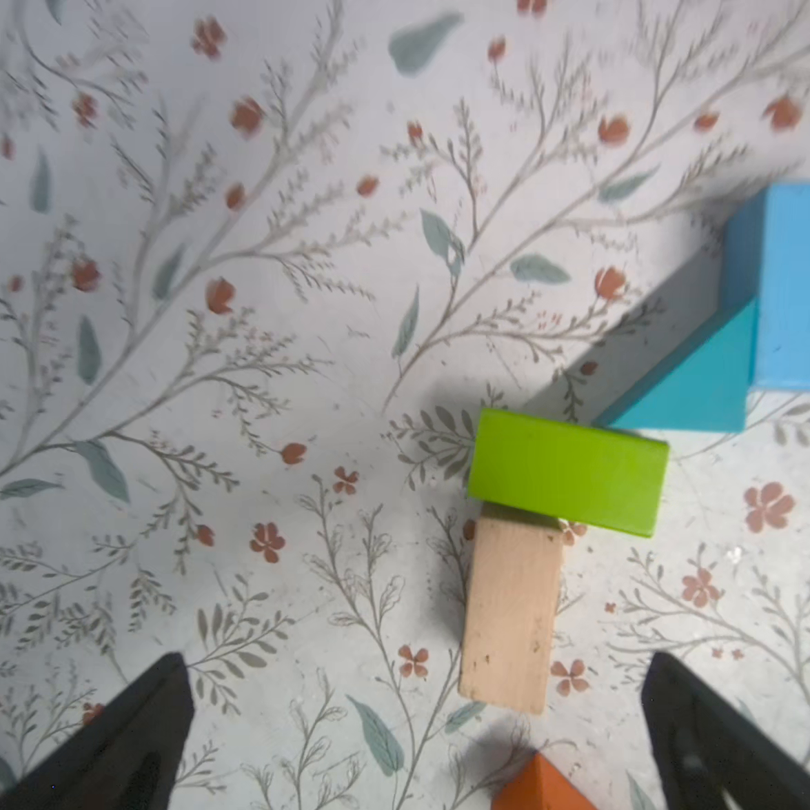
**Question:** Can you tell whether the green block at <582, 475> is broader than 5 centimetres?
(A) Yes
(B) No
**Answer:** (B) No

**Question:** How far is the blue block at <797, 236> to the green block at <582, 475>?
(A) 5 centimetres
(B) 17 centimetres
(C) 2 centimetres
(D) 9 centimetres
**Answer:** (D) 9 centimetres

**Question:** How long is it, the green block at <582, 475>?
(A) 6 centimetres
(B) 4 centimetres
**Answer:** (A) 6 centimetres

